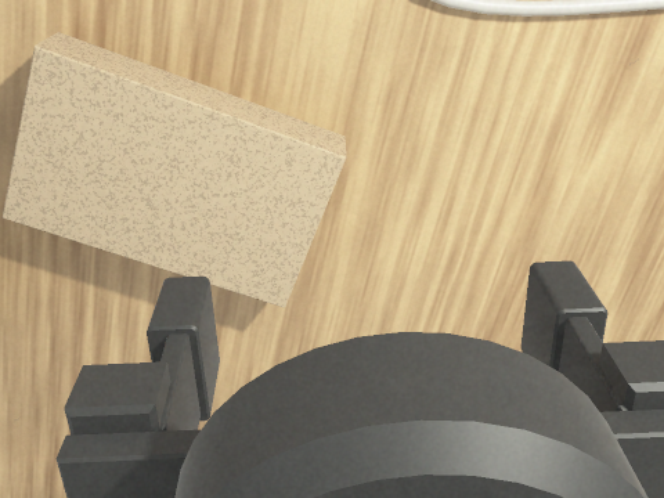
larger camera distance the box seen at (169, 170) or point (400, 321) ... point (400, 321)
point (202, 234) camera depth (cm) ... 36
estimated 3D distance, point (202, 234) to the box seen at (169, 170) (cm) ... 4
